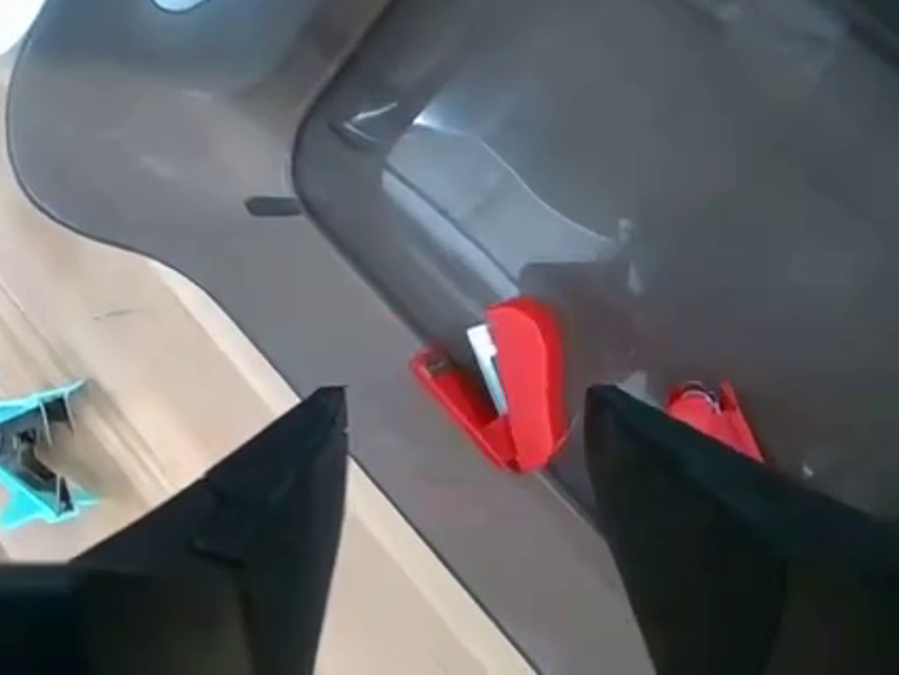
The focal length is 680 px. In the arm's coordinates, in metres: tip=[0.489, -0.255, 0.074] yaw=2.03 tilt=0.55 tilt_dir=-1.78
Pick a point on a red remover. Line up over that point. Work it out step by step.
Red remover: pixel (504, 384)
Going straight down, the gripper lands at: (549, 373)
Offset right in the image: about -0.009 m
Offset up in the image: about -0.003 m
Image right, in the arm's axes = (cos(yaw), sin(yaw)) = (cos(2.03), sin(2.03)) = (-0.443, 0.896)
Image up, in the arm's axes = (-sin(yaw), cos(yaw)) = (-0.896, -0.443)
Move = offset right * image right + offset up * image up = -0.009 * (-0.443, 0.896) + (-0.003) * (-0.896, -0.443) = (0.007, -0.007) m
Target = tip + move = (0.489, -0.255) + (0.007, -0.007) = (0.496, -0.262) m
Distance to move = sqrt(0.007^2 + (-0.007)^2) = 0.010 m
Lined up already (within 0.02 m)? 0.010 < 0.02, so yes
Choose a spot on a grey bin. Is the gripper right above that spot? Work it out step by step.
Grey bin: pixel (737, 189)
Going straight down, the gripper lands at: (549, 373)
Offset right in the image: about 0.038 m
Offset up in the image: about 0.041 m
Image right, in the arm's axes = (cos(yaw), sin(yaw)) = (cos(2.03), sin(2.03)) = (-0.443, 0.896)
Image up, in the arm's axes = (-sin(yaw), cos(yaw)) = (-0.896, -0.443)
Move = offset right * image right + offset up * image up = 0.038 * (-0.443, 0.896) + 0.041 * (-0.896, -0.443) = (-0.054, 0.016) m
Target = tip + move = (0.489, -0.255) + (-0.054, 0.016) = (0.435, -0.239) m
Distance to move = sqrt((-0.054)^2 + 0.016^2) = 0.056 m
Lined up (within 0.02 m)? 0.056 >= 0.02, so no
